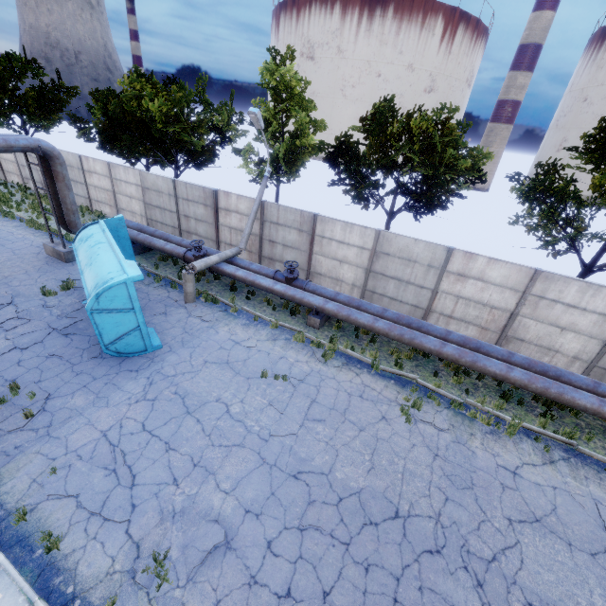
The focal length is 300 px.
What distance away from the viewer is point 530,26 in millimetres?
48219

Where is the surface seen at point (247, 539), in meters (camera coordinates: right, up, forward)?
(-1.09, -4.64, 5.95)

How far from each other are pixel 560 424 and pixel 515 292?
14.9 ft

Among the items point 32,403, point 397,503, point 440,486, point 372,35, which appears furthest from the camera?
point 372,35

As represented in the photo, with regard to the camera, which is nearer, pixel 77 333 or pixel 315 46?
pixel 77 333

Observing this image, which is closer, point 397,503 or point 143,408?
point 397,503

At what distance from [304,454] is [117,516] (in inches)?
160

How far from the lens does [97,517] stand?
597 centimetres

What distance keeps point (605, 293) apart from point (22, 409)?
57.6ft

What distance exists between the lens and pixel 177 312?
12258mm

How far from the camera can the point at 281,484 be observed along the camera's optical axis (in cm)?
693

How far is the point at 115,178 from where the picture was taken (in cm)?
1914

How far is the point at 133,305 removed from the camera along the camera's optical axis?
29.7 feet

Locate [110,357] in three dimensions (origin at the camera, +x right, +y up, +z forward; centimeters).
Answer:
(-618, -174, 971)

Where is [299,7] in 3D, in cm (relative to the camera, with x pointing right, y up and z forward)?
(-71, 6372, 6525)

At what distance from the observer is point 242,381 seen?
9508 millimetres

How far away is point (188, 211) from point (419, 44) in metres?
72.0

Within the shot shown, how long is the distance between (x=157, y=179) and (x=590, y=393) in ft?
69.9

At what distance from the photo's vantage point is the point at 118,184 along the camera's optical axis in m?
19.2

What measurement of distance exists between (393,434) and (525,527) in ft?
10.7

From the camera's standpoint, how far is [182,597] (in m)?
5.13

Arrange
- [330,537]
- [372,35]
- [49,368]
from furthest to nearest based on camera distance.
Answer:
1. [372,35]
2. [49,368]
3. [330,537]

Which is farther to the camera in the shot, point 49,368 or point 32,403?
point 49,368
